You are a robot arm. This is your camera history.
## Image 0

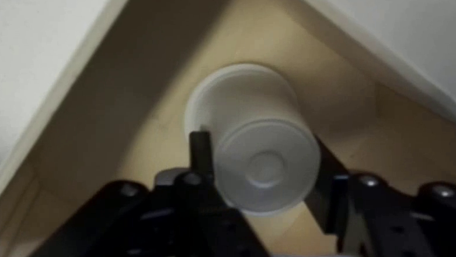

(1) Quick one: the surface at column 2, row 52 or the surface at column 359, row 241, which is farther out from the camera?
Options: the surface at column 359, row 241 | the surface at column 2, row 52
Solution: the surface at column 2, row 52
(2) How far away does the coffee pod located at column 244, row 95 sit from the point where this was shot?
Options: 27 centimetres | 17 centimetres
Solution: 17 centimetres
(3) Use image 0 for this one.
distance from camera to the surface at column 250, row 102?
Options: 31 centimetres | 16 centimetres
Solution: 16 centimetres
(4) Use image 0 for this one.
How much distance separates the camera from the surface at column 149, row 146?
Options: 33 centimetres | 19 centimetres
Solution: 19 centimetres
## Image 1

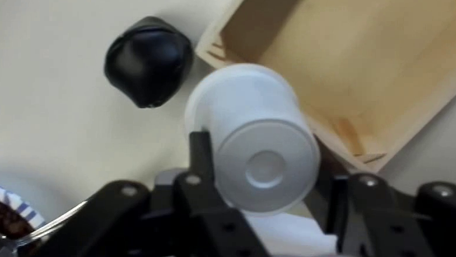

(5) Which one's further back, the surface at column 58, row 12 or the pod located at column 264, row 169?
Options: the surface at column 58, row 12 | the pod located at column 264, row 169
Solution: the surface at column 58, row 12
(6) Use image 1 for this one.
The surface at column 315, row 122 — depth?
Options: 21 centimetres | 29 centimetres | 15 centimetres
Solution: 29 centimetres
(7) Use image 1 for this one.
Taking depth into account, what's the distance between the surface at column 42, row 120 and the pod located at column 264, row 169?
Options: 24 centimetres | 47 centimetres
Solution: 24 centimetres
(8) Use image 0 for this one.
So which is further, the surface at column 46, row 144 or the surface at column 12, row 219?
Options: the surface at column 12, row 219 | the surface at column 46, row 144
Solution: the surface at column 46, row 144
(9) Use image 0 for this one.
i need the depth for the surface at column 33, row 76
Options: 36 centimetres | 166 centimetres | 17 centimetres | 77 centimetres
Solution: 17 centimetres
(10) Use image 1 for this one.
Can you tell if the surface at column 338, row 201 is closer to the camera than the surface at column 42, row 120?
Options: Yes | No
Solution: Yes
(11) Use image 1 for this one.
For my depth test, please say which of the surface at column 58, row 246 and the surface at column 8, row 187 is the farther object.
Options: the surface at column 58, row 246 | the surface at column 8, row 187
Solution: the surface at column 8, row 187
